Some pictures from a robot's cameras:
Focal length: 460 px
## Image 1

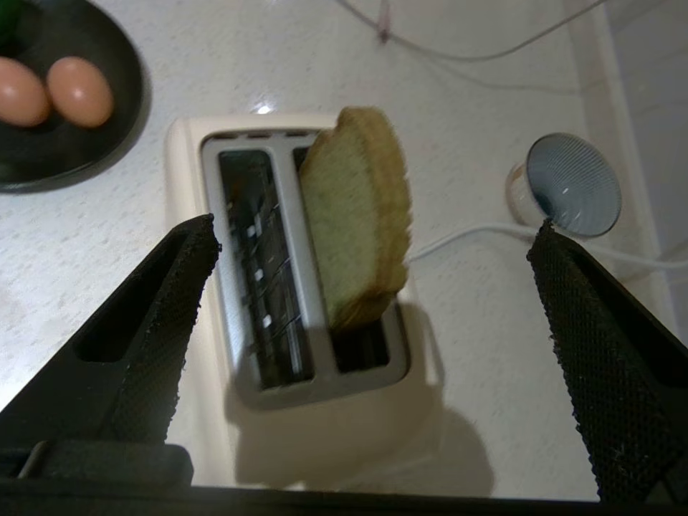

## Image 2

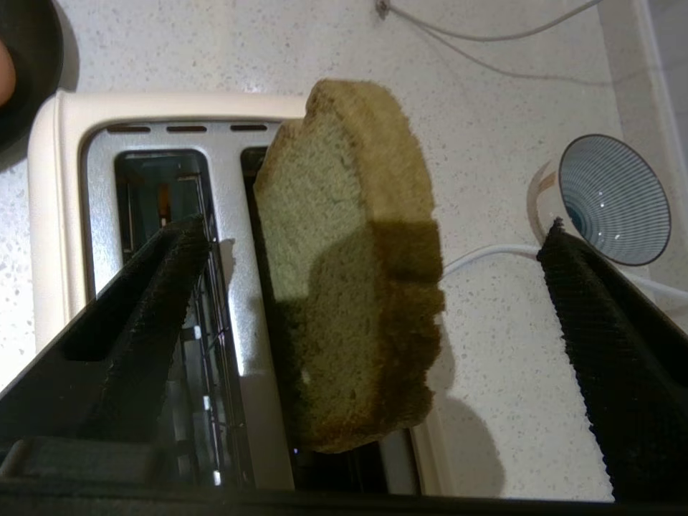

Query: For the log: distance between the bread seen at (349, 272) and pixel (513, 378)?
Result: 311 millimeters
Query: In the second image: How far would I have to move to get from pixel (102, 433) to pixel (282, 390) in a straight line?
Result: 85 millimeters
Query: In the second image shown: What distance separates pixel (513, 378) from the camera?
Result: 371 millimeters
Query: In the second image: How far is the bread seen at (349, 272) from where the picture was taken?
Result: 107 millimeters
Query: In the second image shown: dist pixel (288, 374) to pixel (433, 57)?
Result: 384 millimeters
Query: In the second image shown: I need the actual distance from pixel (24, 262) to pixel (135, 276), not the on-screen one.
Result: 234 millimeters
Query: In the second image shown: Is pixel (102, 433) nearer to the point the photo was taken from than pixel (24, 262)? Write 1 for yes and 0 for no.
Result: 1
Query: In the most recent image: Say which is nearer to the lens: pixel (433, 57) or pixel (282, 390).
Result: pixel (282, 390)
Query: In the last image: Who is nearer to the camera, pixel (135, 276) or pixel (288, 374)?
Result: pixel (135, 276)
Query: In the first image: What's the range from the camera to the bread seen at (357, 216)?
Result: 213 millimeters
